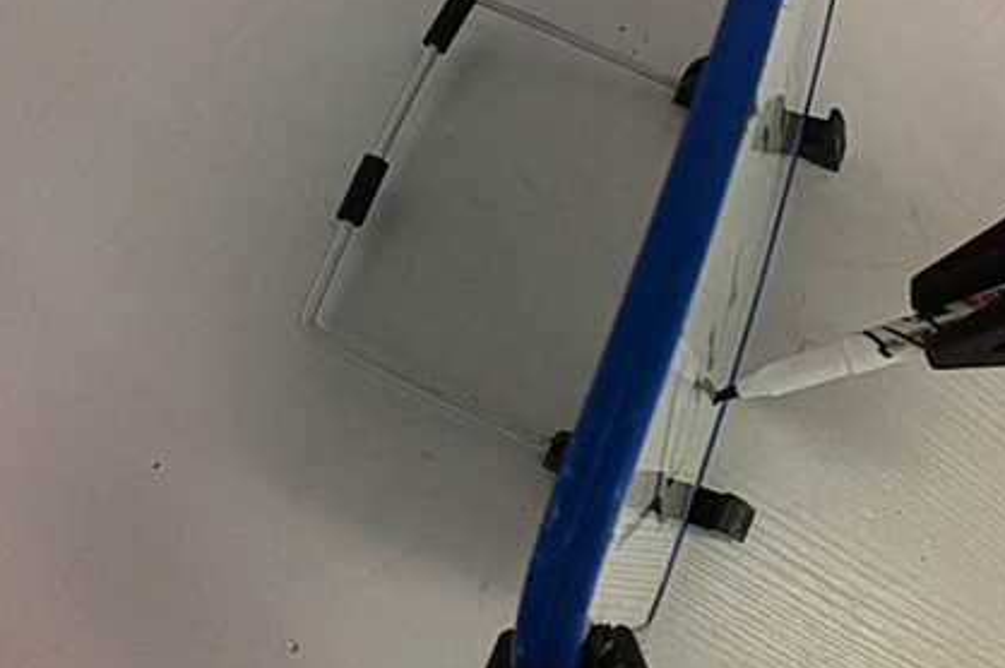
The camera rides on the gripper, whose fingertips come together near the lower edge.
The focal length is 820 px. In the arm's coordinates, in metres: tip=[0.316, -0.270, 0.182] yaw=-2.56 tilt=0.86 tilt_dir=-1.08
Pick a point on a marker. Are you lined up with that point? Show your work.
Marker: pixel (900, 340)
Going straight down, the gripper lands at: (525, 604)
Error right in the image ≈ 0.087 m
Error up in the image ≈ 0.063 m
Image right, in the arm's axes = (cos(yaw), sin(yaw)) = (cos(-2.56), sin(-2.56)) = (-0.836, -0.549)
Image up, in the arm's axes = (-sin(yaw), cos(yaw)) = (0.549, -0.836)
Move = error right × image right + error up × image up = 0.087 × (-0.836, -0.549) + 0.063 × (0.549, -0.836) = (-0.038, -0.100) m
Target = tip + move = (0.316, -0.270) + (-0.038, -0.100) = (0.278, -0.370) m
Length of the move = √((-0.038)² + (-0.100)²) = 0.107 m
Lined up (within 0.02 m)? 0.107 ≥ 0.02, so no
